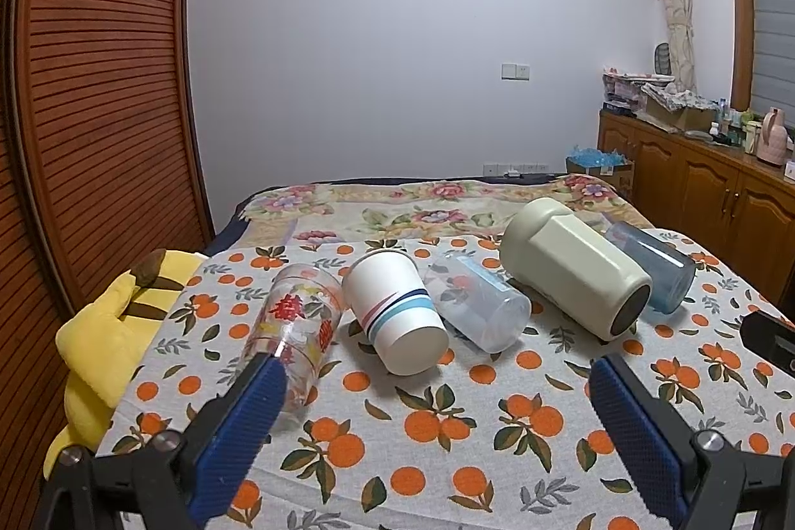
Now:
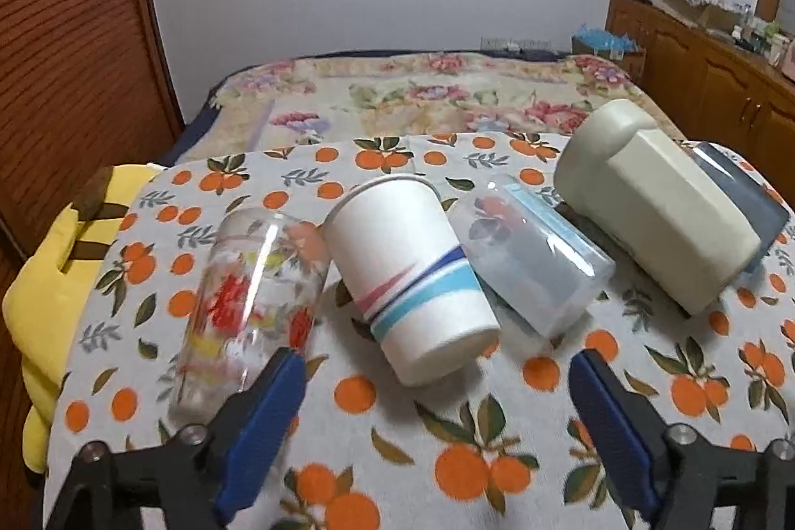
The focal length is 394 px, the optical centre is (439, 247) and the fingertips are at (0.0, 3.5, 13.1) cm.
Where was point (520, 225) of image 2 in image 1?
[474, 289]
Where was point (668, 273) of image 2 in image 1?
[582, 314]
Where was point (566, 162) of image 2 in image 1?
[505, 245]
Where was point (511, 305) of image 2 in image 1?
[467, 336]
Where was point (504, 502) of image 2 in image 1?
[450, 445]
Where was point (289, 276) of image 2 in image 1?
[317, 317]
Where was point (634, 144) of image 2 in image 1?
[549, 226]
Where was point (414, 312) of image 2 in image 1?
[390, 320]
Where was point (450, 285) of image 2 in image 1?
[413, 305]
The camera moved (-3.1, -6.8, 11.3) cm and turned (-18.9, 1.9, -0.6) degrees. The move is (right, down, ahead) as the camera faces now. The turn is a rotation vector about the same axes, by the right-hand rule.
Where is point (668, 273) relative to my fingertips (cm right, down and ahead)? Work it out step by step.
Same point in image 1: (582, 314)
Lens distortion: too large to triangulate
Estimated depth: about 20.7 cm
Right of the camera: about 13.7 cm
Down from the camera: about 1.5 cm
From the fingertips = (right, down, depth) - fingertips = (13.7, 1.5, 20.7) - (0.0, 3.5, 13.1) = (13.7, -2.0, 7.6) cm
Is that point where the fingertips would close? no
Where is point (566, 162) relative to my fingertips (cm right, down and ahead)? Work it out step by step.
Same point in image 1: (505, 245)
Lens distortion: too large to triangulate
Estimated depth: about 24.2 cm
Right of the camera: about 8.3 cm
Down from the camera: about -5.5 cm
From the fingertips = (right, down, depth) - fingertips = (8.3, -5.5, 24.2) - (0.0, 3.5, 13.1) = (8.3, -9.0, 11.1) cm
Is that point where the fingertips would close? no
